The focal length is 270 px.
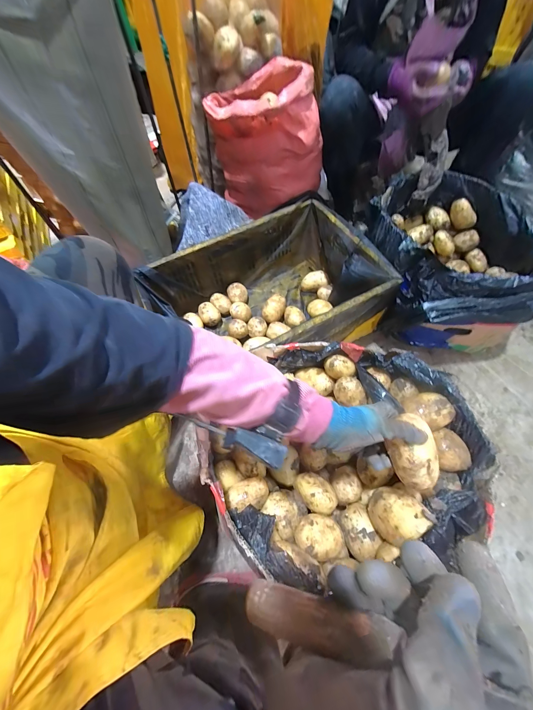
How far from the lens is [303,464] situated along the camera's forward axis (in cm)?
52.3

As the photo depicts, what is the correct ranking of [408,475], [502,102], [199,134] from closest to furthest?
[408,475] < [502,102] < [199,134]

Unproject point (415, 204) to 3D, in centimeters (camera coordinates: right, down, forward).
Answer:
(50.2, -50.7, 91.1)

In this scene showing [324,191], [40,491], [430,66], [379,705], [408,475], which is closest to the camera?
[379,705]

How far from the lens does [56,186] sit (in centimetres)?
66.4

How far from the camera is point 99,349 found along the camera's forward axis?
0.205 meters

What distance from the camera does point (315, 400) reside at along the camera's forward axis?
343mm

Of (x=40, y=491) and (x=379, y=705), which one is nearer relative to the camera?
(x=379, y=705)

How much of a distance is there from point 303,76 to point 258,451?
2.810 feet

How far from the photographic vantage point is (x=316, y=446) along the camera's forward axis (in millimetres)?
371

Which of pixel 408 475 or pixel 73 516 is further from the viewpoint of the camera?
pixel 408 475

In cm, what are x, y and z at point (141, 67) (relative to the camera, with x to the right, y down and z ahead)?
(-51.0, -117.4, 110.3)

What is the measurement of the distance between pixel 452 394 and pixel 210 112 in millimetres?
899

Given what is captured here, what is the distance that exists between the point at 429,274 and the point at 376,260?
139 mm

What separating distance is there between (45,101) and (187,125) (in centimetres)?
55.1

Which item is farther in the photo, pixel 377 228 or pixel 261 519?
pixel 377 228

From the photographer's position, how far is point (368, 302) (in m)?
0.659

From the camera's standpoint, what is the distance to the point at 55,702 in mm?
225

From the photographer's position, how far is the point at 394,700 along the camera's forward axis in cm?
10.9

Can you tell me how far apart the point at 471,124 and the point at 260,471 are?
1194 mm

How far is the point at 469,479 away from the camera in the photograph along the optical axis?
1.441ft

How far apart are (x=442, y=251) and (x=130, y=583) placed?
1135mm

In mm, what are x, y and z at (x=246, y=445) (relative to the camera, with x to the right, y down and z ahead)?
(-25, 110, 330)
